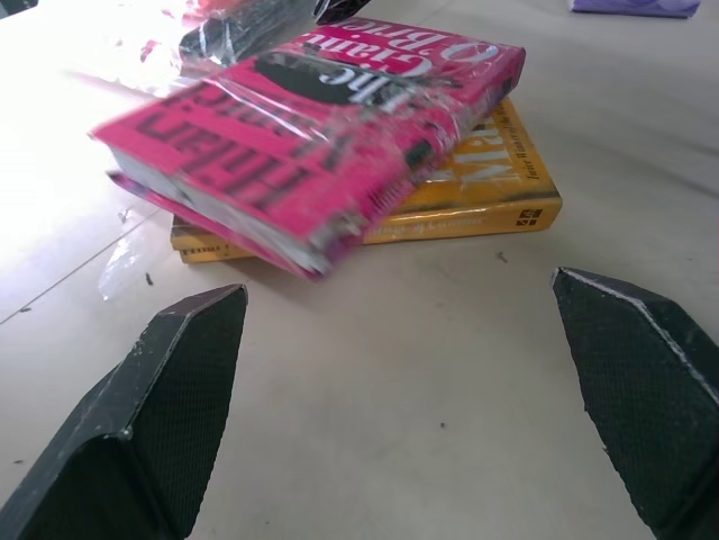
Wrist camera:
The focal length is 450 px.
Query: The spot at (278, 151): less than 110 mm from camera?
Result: no
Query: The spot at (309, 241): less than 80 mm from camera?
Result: no
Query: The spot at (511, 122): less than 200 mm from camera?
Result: no
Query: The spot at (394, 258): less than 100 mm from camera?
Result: no
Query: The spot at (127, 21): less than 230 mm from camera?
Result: no
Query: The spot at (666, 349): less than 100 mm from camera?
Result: yes
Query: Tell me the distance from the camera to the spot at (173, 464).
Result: 65 mm
